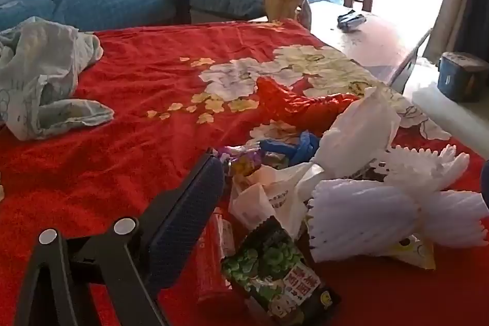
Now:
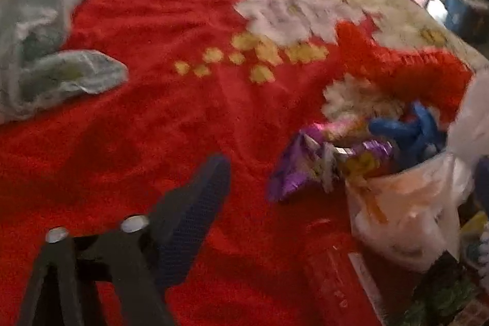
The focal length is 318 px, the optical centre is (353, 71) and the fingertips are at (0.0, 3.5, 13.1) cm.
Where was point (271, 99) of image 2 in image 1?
[206, 133]
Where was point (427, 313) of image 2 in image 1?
[259, 264]
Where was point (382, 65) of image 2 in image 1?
[289, 107]
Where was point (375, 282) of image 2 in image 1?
[233, 239]
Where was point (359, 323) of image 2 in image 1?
[205, 257]
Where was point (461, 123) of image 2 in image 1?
[325, 139]
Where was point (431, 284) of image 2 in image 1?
[262, 243]
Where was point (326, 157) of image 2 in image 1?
[221, 161]
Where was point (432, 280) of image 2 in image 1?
[263, 239]
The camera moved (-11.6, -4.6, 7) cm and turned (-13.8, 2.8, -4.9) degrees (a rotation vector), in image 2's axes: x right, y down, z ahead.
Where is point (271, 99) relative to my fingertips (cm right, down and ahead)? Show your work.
Same point in image 1: (206, 133)
Lens distortion: too large to triangulate
Depth by eye ≈ 25.4 cm
Right of the camera ≈ -6.7 cm
Down from the camera ≈ 2.3 cm
From the fingertips = (right, down, depth) − fingertips = (-6.7, 2.3, 25.4) − (0.0, 3.5, 13.1) = (-6.7, -1.2, 12.3) cm
Would closing now pinch that exact spot? no
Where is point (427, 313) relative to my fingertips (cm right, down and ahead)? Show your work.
Same point in image 1: (259, 264)
Lens distortion: too large to triangulate
Depth by eye ≈ 12.2 cm
Right of the camera ≈ 3.7 cm
Down from the camera ≈ 12.1 cm
From the fingertips = (right, down, depth) − fingertips = (3.7, 12.1, 12.2) − (0.0, 3.5, 13.1) = (3.7, 8.6, -0.9) cm
Would closing now pinch that exact spot? no
